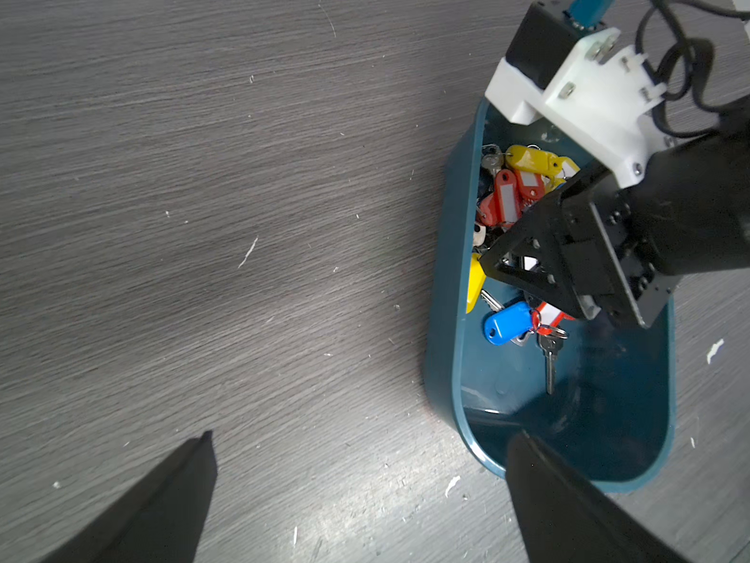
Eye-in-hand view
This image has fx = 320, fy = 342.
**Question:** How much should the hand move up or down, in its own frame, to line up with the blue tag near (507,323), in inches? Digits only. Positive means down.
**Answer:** 2.2

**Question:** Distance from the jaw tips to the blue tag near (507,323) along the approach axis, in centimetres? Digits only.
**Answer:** 14.7

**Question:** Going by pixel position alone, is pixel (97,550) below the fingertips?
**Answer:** yes

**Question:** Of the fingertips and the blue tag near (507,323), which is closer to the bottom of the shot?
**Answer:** the fingertips

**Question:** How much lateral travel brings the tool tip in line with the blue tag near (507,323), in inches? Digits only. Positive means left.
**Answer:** -4.8

